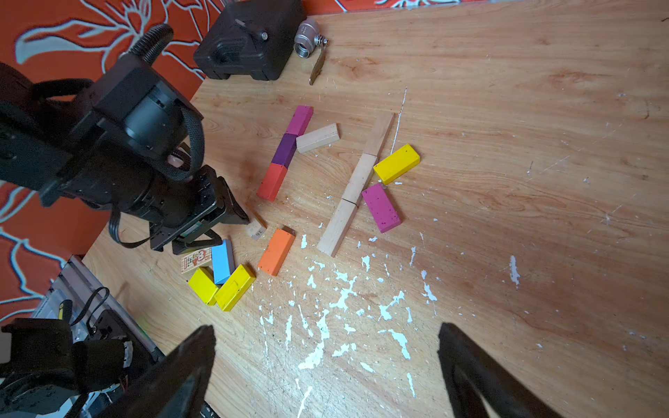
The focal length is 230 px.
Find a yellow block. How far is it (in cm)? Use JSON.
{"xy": [402, 160], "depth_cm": 33.2}
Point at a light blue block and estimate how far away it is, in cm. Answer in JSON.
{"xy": [221, 253], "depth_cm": 37.7}
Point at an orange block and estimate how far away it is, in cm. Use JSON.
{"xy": [282, 240], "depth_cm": 34.9}
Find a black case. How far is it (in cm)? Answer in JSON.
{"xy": [228, 53], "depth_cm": 54.2}
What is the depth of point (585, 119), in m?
0.286
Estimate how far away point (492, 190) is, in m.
0.291
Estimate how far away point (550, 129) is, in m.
0.295
